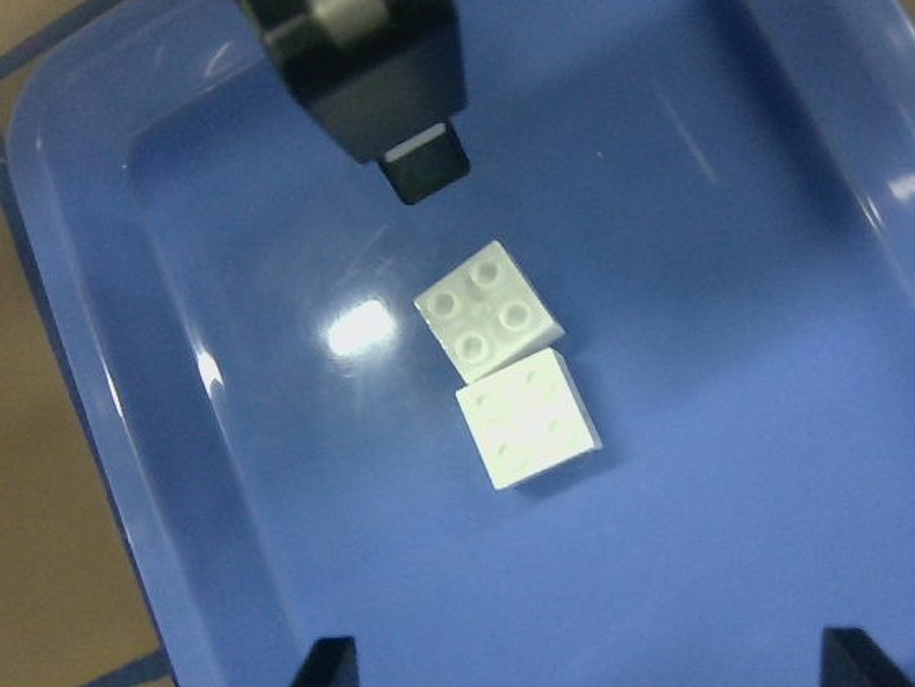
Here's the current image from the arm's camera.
The white block at (x=530, y=423) sits on which side of the fingers, left or right? Left.
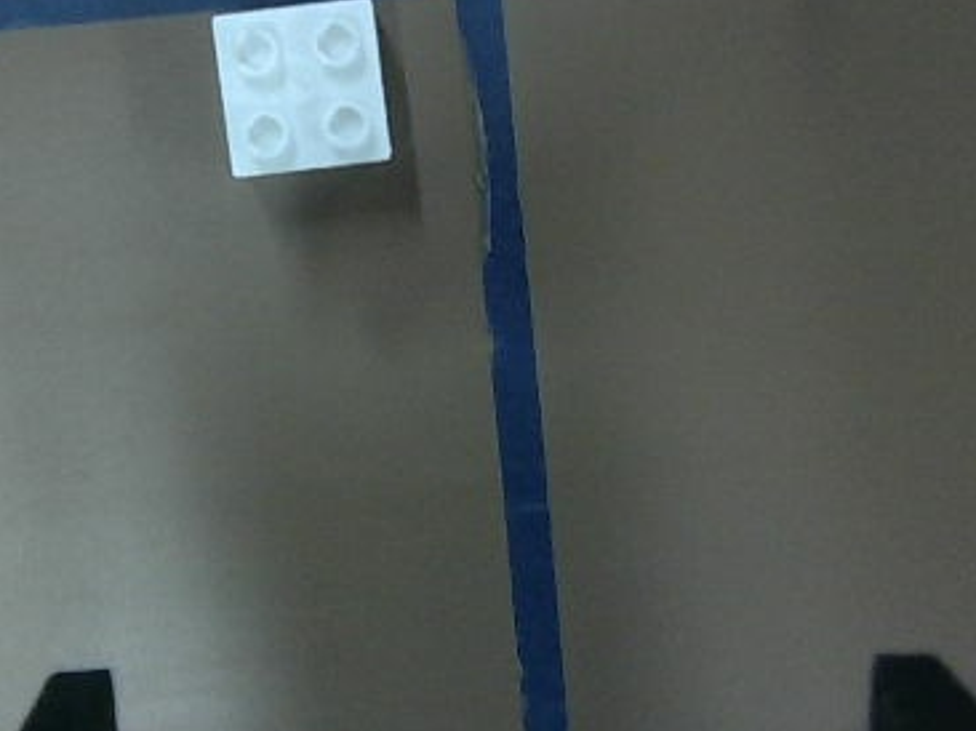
The white block at (x=302, y=68) sits on which side of the fingers, left or right? Left.
